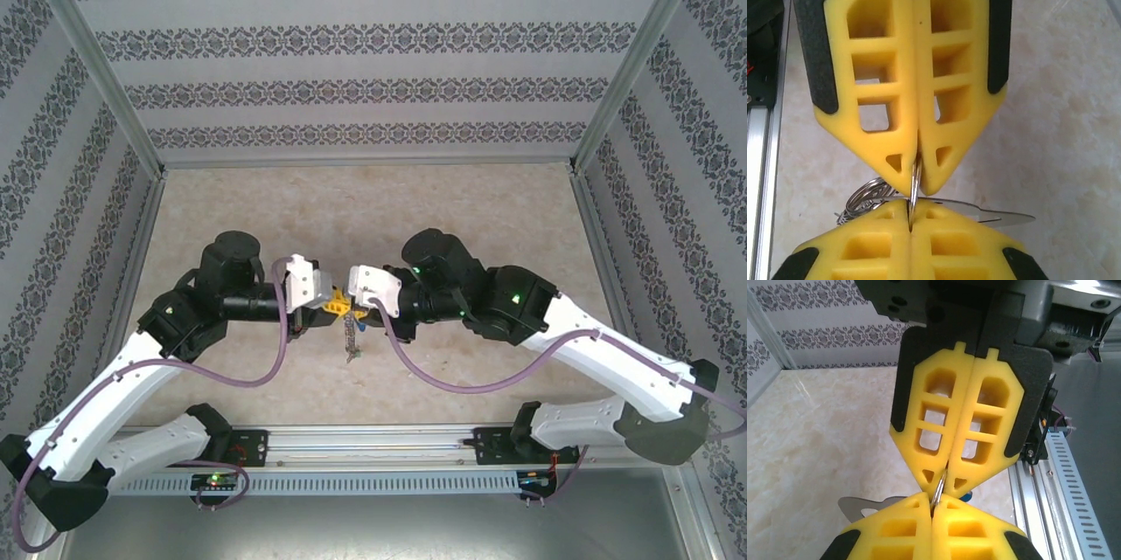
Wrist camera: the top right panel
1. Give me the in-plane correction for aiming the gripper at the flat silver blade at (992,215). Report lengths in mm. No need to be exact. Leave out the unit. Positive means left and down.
-116, +247
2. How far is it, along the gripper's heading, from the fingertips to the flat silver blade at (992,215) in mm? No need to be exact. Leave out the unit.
234
